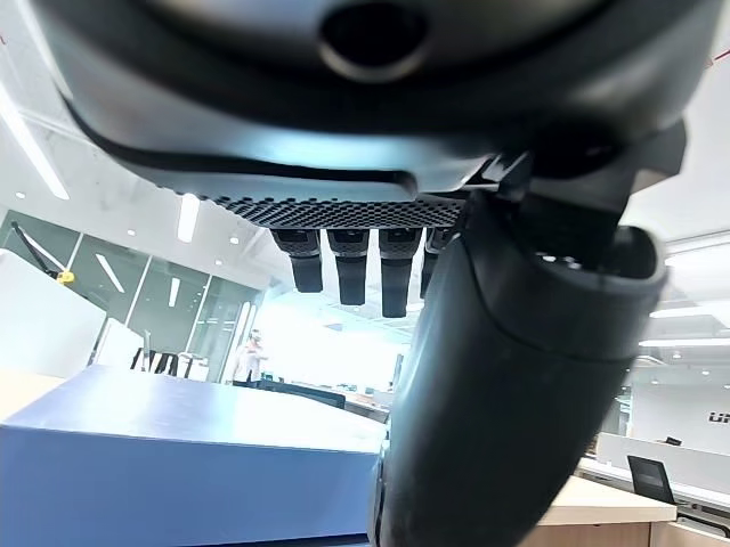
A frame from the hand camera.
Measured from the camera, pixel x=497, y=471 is 6.5 cm away.
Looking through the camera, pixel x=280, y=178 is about 6.4 cm away.
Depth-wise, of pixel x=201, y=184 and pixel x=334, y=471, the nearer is pixel x=201, y=184.
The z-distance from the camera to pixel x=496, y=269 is 5.5 cm.
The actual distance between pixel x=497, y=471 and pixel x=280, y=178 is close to 6.9 cm.
